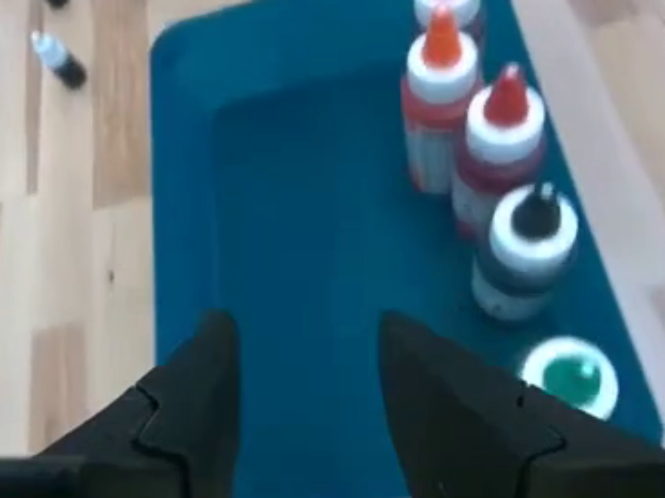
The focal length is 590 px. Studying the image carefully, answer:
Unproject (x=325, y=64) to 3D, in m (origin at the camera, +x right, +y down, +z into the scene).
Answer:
(-0.005, -0.113, 0.359)

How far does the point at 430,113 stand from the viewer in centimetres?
25.6

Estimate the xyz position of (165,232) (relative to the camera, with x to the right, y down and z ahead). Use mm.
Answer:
(-82, -8, 281)

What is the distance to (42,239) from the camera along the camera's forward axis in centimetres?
36.6

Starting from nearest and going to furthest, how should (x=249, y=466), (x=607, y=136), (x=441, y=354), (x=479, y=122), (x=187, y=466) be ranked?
(x=187, y=466), (x=441, y=354), (x=479, y=122), (x=249, y=466), (x=607, y=136)

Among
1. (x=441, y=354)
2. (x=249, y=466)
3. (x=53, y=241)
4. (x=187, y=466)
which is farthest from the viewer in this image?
(x=53, y=241)

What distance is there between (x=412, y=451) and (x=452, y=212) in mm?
242

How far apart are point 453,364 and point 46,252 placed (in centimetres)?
34.5

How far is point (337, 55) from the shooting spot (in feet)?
1.156

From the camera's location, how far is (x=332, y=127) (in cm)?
35.6

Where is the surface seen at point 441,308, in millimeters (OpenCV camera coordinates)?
(54, 30, 308)

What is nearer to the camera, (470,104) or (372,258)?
(470,104)

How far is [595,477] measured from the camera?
0.172 feet

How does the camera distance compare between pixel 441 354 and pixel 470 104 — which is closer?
pixel 441 354

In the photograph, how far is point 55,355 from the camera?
1.104 ft

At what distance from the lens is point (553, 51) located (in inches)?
13.65

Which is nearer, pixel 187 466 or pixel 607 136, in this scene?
pixel 187 466

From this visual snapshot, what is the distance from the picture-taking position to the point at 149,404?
2.66 inches

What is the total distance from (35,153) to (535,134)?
33.2 centimetres

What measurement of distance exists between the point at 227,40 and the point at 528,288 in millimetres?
214

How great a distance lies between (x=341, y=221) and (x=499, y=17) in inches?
5.13

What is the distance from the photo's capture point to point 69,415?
0.322 meters

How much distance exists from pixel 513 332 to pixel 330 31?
190 mm
